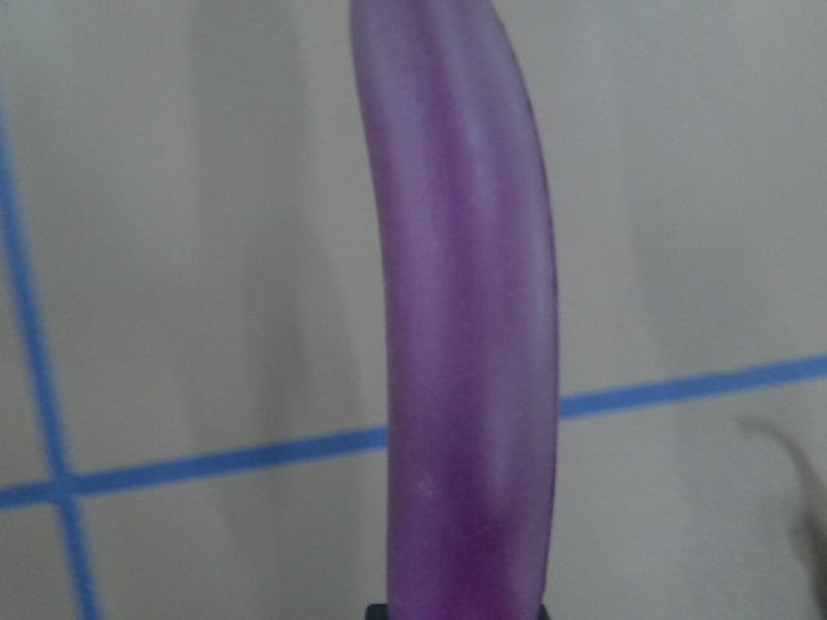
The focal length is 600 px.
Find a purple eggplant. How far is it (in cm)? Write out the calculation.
Pixel: (460, 187)
Edge pixels: (386, 313), (555, 302)
Span in the image = sqrt((555 - 386)^2 + (313 - 302)^2) = 169 px
True span: about 3.0 cm
Depth = focal length * true span / span in the image = 600 * 3.0 / 169 = 10.7 cm
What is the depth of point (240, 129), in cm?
26.4
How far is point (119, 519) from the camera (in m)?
0.264
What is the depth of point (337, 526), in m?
0.268
